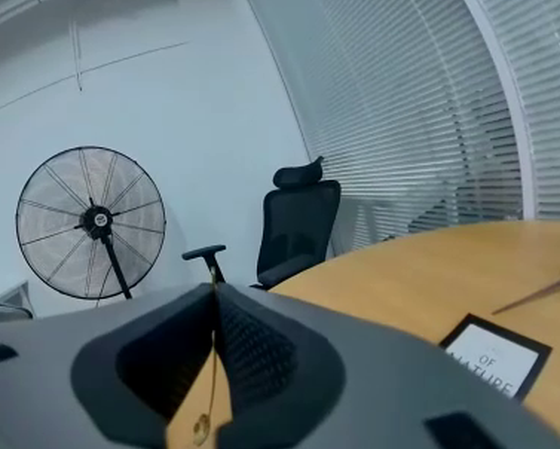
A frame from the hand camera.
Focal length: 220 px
What's the z-distance of the surface at (153,52) from the camera? Roughly is fine. Reply in plain English.
1084 mm.
Guess how far the surface at (173,5) is from the lens. Roughly is fine. Reply in plain English.
1058 mm, roughly.
Estimate the distance that separates the surface at (278,144) and the surface at (45,127). Roughly is fine. Reply in plain English.
Estimated: 1669 mm.
How far away from the viewer does the surface at (278,144) sit? Roughly is fine. Reply in plain English.
It's about 1443 mm away.
From this vantage point, how far off is the surface at (45,127)? Roughly is fine. Reply in plain English.
Around 880 mm.
If I'm looking through this camera, how far away is the surface at (225,217)? Roughly is fine. Reply in plain English.
That's 1434 mm.
What depth would a depth sensor at the camera report for the surface at (92,94)? Roughly is fine. Reply in plain English.
I'd estimate 979 mm.
How far away from the viewer does the surface at (178,143) sit? Roughly is fine. Reply in plain English.
Looks like 1256 mm.
